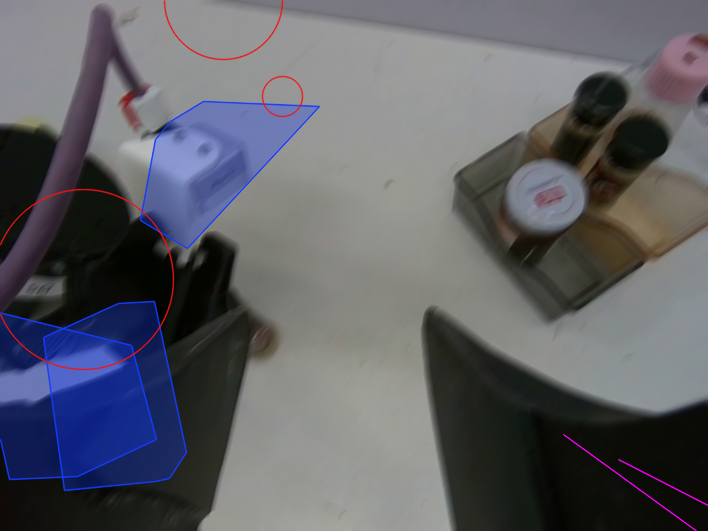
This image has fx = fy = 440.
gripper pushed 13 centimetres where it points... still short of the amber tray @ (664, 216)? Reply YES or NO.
YES
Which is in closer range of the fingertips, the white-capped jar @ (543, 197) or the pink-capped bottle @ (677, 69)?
the white-capped jar
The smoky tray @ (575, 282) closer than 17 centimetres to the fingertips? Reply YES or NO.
NO
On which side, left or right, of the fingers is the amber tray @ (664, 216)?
right
